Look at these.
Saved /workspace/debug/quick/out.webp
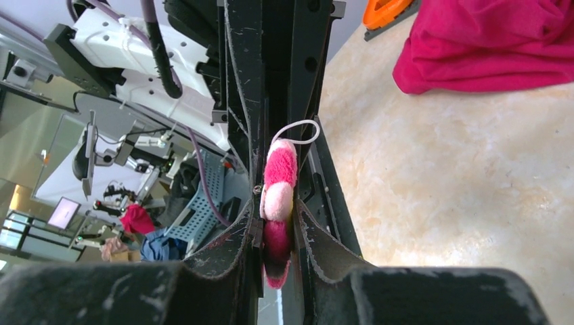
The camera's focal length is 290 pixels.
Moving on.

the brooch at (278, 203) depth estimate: 110 mm
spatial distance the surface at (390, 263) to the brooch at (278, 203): 262 mm
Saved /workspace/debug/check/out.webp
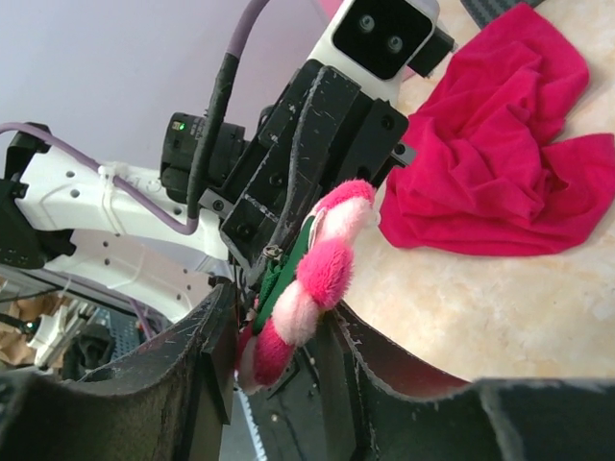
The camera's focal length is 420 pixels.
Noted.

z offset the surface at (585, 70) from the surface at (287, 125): 244 mm
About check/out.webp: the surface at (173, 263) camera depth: 513 mm
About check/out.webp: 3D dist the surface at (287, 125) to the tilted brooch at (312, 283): 122 mm
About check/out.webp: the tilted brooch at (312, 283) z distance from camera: 103 mm
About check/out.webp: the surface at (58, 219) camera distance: 351 mm
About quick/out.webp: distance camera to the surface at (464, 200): 287 mm
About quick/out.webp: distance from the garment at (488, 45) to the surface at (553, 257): 202 mm
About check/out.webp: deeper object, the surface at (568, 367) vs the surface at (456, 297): the surface at (456, 297)
